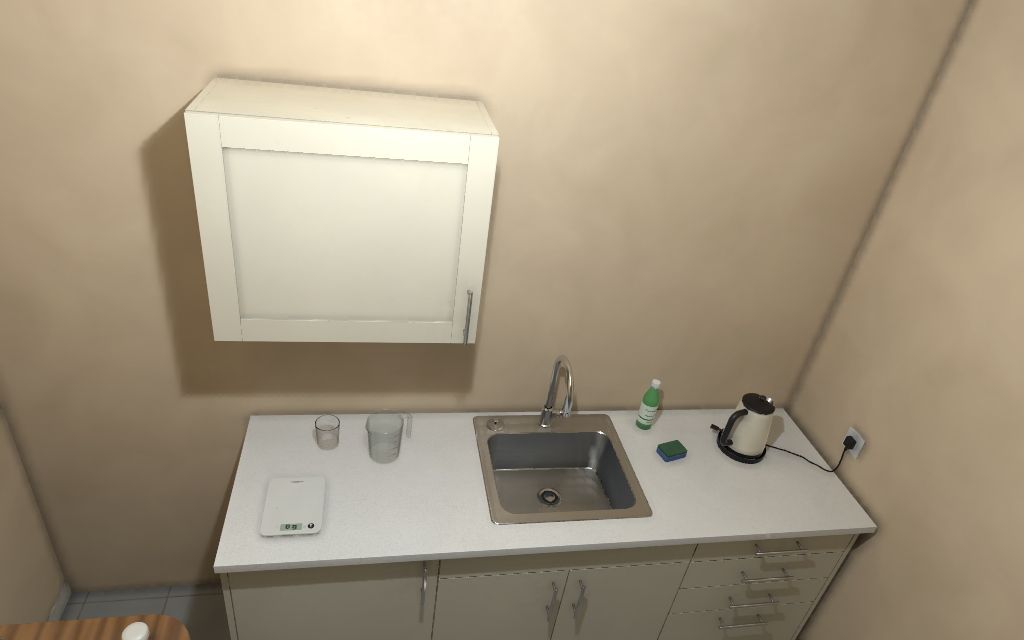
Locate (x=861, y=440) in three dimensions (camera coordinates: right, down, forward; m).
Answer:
(1.238, 0.427, 2.292)

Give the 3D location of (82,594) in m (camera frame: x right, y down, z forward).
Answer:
(-1.714, 1.095, 2.582)

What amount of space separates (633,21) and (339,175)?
914 mm

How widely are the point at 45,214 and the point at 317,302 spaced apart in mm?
813

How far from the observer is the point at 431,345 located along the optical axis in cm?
223.8

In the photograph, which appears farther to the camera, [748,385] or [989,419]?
[748,385]

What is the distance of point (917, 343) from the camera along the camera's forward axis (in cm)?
207.6

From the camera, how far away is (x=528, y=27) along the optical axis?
1737 millimetres

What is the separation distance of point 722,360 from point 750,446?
1.126ft

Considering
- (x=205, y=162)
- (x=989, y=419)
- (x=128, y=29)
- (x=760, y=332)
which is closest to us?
(x=205, y=162)

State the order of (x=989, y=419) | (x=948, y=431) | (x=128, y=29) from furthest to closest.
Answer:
(x=948, y=431) > (x=989, y=419) > (x=128, y=29)

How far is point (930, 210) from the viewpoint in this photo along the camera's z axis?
2.04 meters

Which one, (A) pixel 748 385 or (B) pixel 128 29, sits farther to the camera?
(A) pixel 748 385

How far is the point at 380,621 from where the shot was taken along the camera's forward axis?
2076 mm

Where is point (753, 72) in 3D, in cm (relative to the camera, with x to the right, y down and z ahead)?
(71.3, -73.1, 191.1)

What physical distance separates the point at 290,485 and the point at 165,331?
0.63 metres

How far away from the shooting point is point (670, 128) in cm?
196.1

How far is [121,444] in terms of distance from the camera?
2239 mm

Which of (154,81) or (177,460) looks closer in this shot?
(154,81)

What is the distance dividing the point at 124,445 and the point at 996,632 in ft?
9.06

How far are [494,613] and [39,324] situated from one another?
1687 millimetres

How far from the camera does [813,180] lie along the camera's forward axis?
2.15m

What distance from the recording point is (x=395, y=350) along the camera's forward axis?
2224 millimetres
